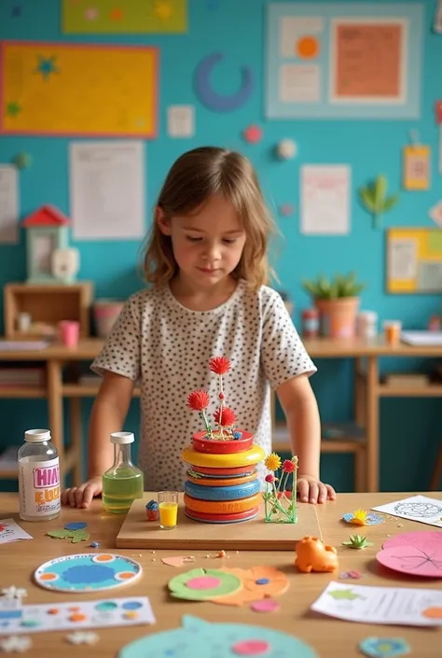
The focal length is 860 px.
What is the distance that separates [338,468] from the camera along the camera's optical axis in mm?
3354

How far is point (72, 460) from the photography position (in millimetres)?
3184

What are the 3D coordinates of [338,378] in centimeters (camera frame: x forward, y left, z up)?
(331, -46, -19)

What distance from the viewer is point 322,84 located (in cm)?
319

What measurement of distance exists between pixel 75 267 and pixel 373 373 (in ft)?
3.83

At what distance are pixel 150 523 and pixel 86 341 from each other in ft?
6.28

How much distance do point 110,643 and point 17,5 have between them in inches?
110

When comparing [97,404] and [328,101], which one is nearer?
[97,404]

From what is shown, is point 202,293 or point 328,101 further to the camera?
point 328,101

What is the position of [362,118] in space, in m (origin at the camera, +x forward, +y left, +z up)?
(3.21, -0.53, 0.79)

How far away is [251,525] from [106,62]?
236 cm

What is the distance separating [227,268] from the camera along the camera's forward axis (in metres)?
1.64

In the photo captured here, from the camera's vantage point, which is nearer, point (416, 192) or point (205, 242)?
point (205, 242)

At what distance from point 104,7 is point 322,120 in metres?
0.90

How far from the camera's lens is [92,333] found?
328 cm

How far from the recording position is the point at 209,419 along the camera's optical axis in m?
1.71

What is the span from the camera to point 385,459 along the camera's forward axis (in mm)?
3365

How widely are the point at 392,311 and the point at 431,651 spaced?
248 cm

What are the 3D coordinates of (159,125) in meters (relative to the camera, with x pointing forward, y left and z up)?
(3.21, 0.23, 0.76)

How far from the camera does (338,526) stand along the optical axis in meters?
1.29

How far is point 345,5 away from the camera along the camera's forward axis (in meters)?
3.16
